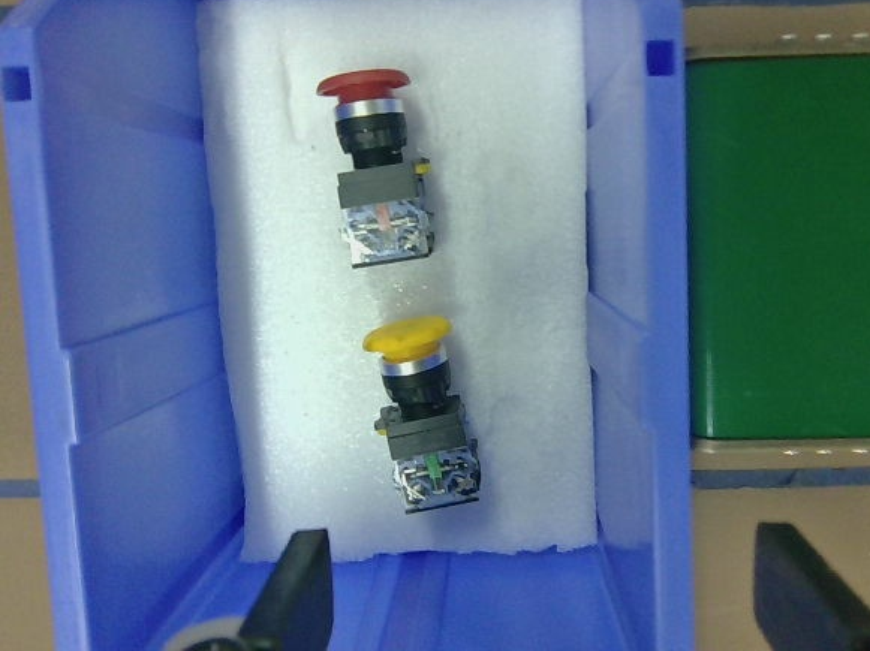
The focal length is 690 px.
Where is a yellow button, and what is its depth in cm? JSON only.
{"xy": [408, 340], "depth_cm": 29.2}
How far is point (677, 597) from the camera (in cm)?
21.4
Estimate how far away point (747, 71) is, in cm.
26.8
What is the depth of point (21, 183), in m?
0.211
